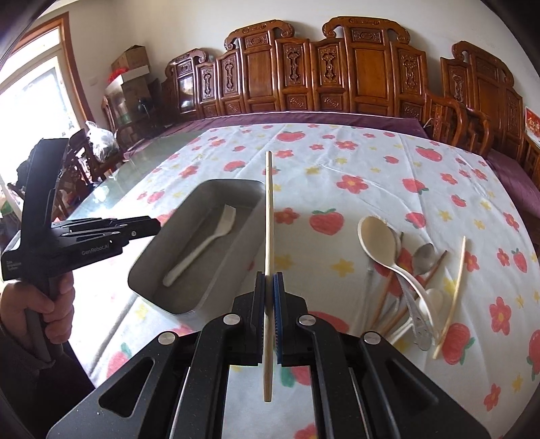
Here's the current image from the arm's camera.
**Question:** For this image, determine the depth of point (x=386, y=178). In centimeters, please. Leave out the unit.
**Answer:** 33.5

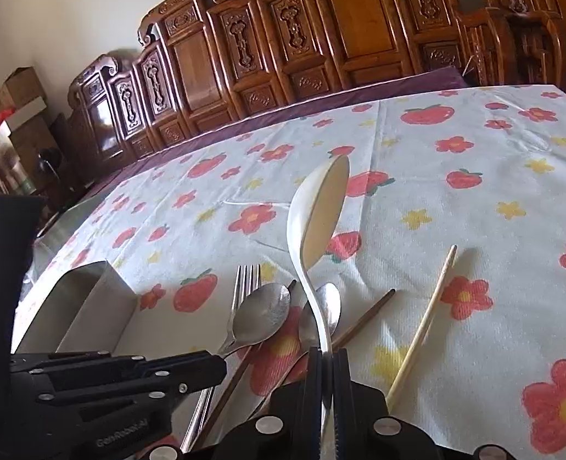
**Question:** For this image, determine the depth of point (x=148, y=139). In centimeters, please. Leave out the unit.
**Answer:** 157.0

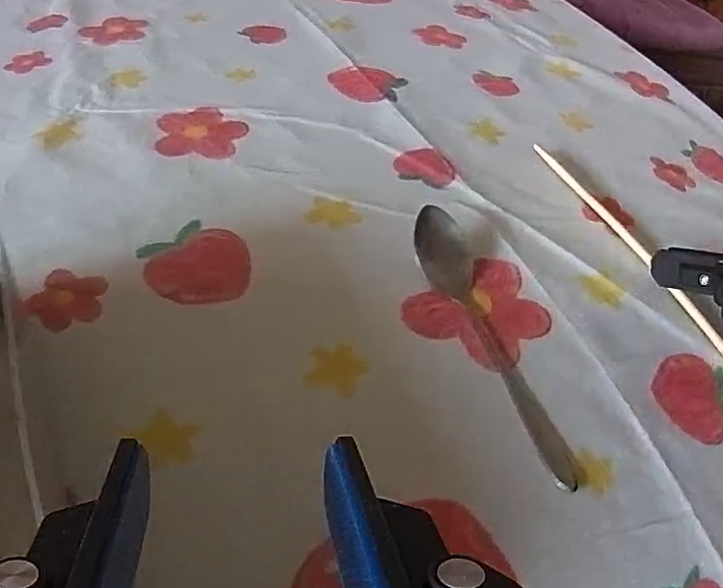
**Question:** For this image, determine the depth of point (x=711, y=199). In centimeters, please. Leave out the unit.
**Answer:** 38.1

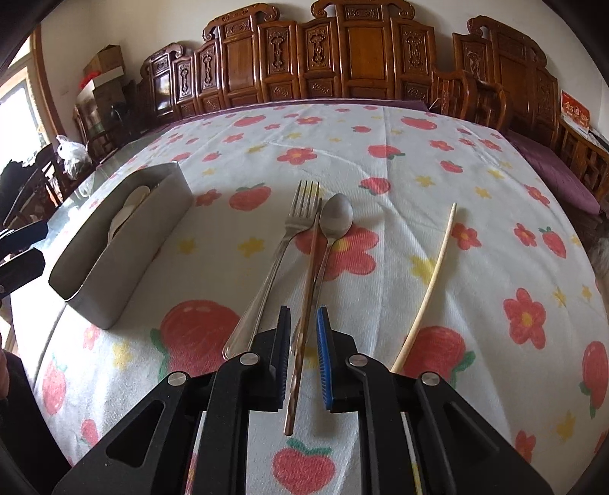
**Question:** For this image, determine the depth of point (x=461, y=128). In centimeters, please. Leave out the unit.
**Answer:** 36.7

